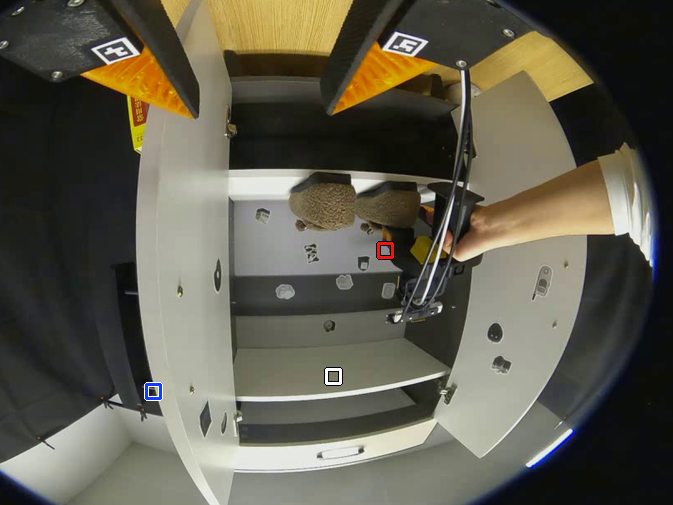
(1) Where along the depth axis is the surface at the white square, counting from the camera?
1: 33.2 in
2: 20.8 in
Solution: 2
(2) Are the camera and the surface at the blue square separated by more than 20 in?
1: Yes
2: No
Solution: 1
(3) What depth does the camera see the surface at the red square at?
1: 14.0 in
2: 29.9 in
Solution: 2
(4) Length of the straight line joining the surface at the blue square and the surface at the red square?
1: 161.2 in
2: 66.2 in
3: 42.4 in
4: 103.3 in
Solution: 3
